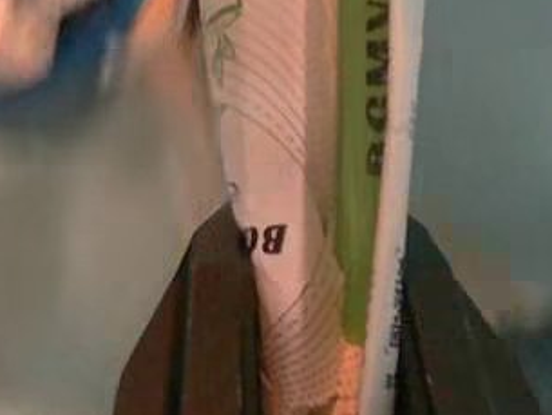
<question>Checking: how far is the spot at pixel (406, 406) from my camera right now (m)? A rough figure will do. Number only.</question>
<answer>0.07</answer>
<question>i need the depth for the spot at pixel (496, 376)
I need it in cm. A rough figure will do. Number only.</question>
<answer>7</answer>
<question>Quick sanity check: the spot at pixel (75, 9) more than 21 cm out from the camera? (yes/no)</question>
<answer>yes</answer>
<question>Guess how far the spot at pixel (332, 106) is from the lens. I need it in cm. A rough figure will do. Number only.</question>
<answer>8</answer>
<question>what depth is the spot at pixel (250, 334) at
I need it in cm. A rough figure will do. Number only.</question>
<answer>7</answer>
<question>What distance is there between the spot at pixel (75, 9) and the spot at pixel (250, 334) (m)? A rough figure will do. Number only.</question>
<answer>0.49</answer>
